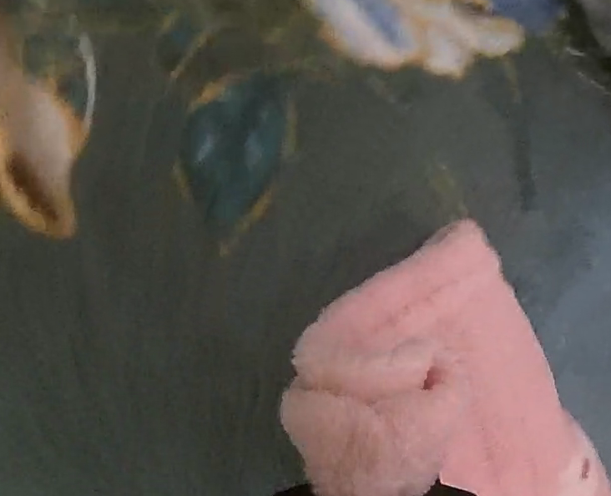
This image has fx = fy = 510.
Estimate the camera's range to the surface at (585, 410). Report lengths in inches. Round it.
7 in.
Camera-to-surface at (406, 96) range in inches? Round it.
8 in.
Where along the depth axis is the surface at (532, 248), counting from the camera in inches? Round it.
8 in.
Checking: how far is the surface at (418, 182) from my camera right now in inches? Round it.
7 in.
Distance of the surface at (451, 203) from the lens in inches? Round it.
7 in.
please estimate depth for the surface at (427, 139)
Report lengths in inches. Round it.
8 in.
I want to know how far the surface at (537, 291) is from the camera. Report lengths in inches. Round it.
7 in.
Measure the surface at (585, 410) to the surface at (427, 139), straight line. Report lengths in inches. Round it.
5 in.
